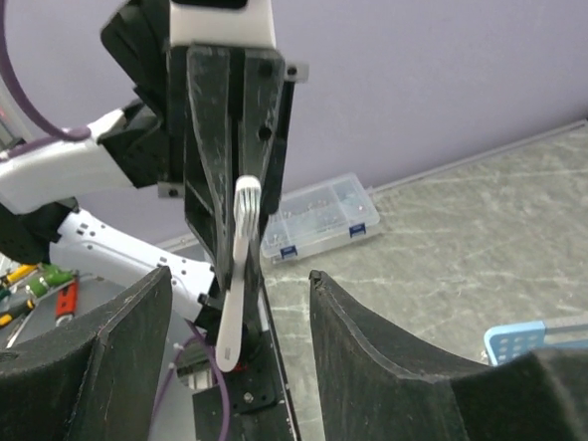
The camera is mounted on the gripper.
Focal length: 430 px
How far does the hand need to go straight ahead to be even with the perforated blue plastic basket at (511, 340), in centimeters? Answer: Approximately 12.5 centimeters.
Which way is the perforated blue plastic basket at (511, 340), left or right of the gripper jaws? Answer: It's right for the perforated blue plastic basket at (511, 340).
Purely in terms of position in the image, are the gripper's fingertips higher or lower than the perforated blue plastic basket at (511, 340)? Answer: In the image, the gripper's fingertips appear higher than the perforated blue plastic basket at (511, 340).
